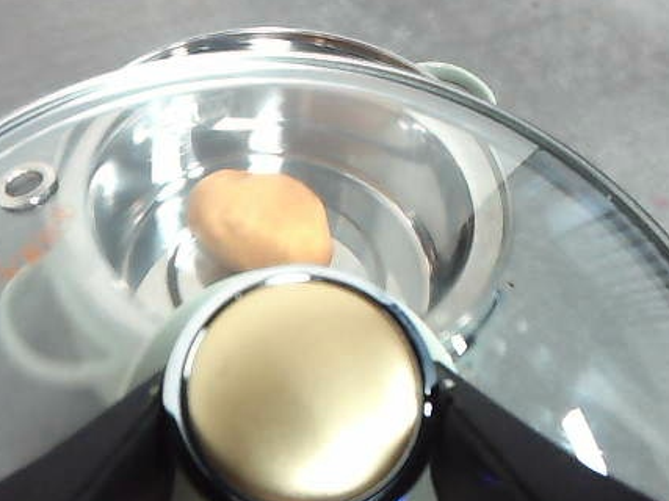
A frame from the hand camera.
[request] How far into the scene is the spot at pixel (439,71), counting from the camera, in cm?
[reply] Close to 45.7 centimeters.
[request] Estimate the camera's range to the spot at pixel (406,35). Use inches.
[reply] The spot at pixel (406,35) sits about 26.3 inches away.
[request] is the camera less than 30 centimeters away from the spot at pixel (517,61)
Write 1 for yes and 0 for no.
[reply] 0
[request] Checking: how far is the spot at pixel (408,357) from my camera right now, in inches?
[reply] Its depth is about 4.4 inches.
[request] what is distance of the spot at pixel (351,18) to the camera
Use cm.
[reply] 67.5 centimeters.
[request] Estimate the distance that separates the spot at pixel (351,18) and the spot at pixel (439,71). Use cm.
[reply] My estimate is 24.7 centimeters.
